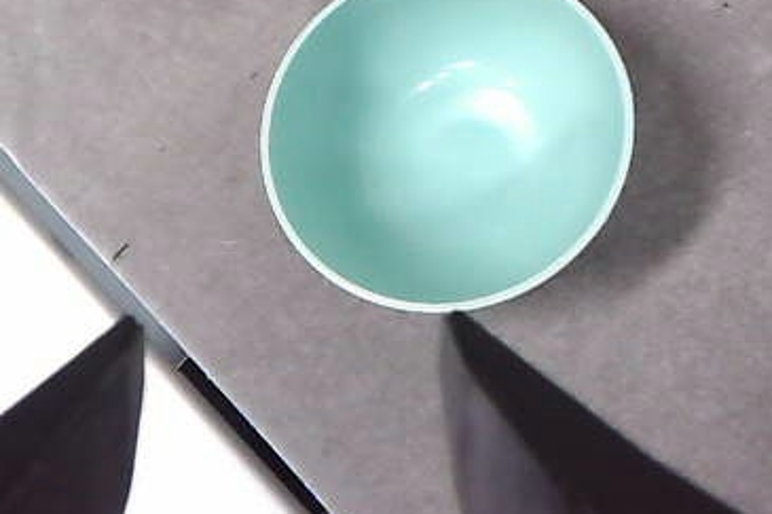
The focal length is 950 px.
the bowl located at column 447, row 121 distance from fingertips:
249 mm
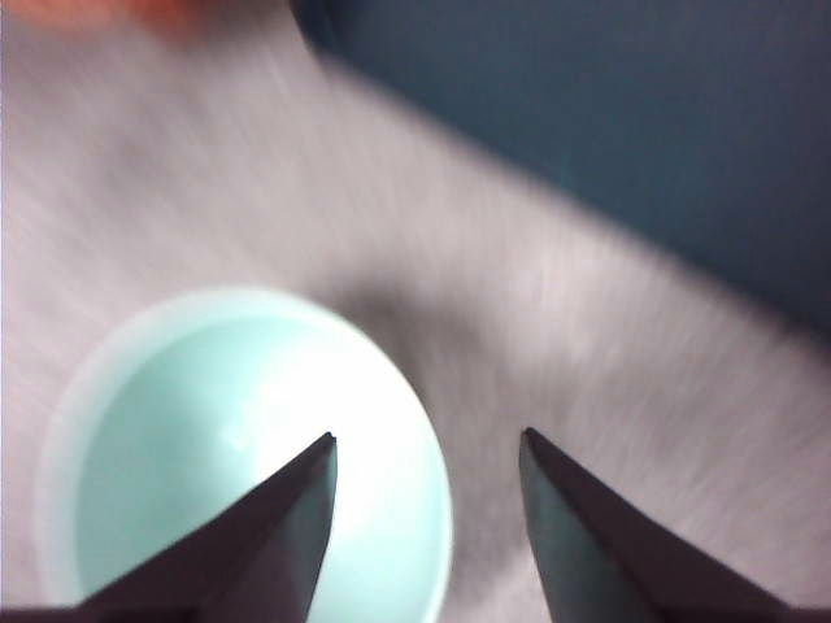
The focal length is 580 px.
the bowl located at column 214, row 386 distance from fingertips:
111 mm
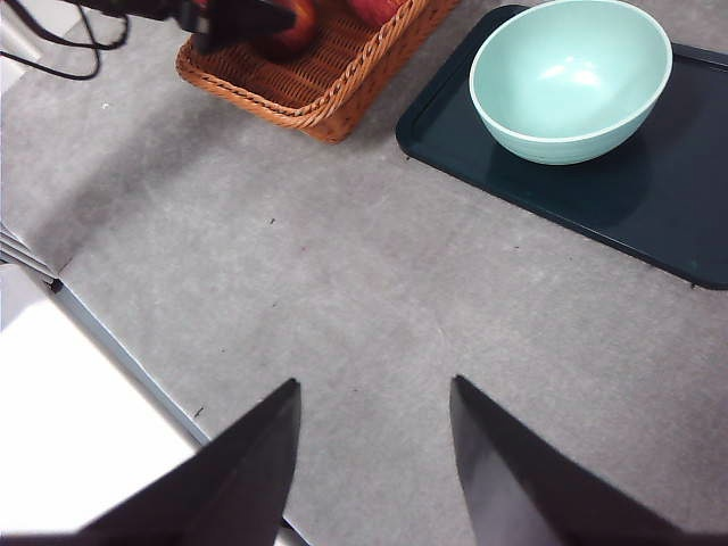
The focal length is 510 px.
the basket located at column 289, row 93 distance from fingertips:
407 mm
